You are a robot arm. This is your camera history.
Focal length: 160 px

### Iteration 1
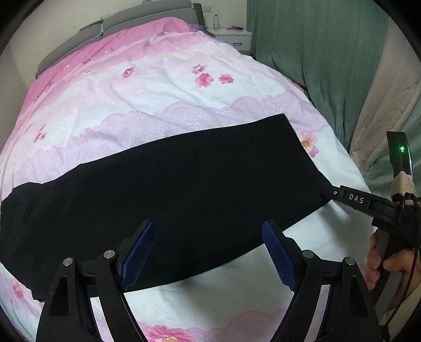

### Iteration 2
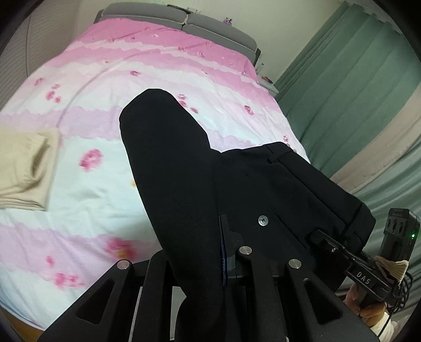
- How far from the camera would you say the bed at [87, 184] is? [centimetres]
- 29.7 cm
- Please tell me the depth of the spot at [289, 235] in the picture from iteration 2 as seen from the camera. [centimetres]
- 17.5 cm
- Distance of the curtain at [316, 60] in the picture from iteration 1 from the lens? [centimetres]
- 68.9 cm
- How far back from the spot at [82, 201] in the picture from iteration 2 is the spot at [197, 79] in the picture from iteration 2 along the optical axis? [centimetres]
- 39.7 cm
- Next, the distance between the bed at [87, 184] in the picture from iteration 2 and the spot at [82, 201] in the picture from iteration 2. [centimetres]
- 4.2 cm
